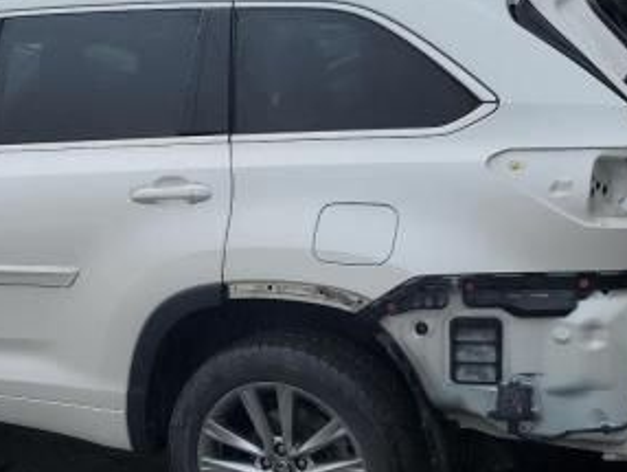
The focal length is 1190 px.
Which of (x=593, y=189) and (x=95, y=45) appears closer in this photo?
(x=593, y=189)

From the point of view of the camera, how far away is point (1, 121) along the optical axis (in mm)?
4049

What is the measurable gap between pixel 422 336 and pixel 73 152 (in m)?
1.31

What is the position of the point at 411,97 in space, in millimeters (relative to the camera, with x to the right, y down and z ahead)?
(276, -397, 3508)

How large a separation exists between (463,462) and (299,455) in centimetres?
48

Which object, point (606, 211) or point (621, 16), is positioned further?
point (621, 16)

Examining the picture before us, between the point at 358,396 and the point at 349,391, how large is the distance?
3 centimetres

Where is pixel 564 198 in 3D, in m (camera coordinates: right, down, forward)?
(0.65, -0.10, 3.24)

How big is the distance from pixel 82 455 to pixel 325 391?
69.3 inches

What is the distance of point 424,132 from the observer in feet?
11.3

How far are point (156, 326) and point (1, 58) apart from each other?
118 centimetres

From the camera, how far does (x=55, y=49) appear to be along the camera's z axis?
4.05m

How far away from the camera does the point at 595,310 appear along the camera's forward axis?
3254 mm

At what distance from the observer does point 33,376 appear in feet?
13.0

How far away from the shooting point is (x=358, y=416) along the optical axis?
3463 mm

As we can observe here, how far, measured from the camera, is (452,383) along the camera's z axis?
3.35m

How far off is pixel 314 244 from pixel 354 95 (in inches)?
18.8

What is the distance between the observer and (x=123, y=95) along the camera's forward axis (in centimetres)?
388

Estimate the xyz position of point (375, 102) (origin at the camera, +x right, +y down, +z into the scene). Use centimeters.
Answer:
(18, -39, 355)

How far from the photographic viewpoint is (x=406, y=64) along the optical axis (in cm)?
353
